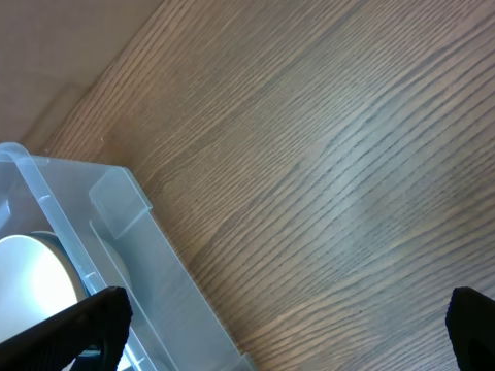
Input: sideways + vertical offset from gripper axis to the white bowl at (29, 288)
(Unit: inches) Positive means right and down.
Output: [-11.7, 7.8]
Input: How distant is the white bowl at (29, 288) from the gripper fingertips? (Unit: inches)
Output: 16.7
